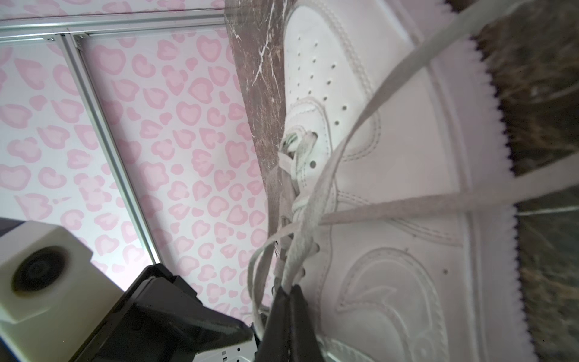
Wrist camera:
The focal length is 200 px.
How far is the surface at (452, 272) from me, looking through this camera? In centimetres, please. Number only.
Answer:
7.8
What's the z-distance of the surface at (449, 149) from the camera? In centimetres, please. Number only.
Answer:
7.6
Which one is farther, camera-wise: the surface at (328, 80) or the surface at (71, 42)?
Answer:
surface at (71, 42)
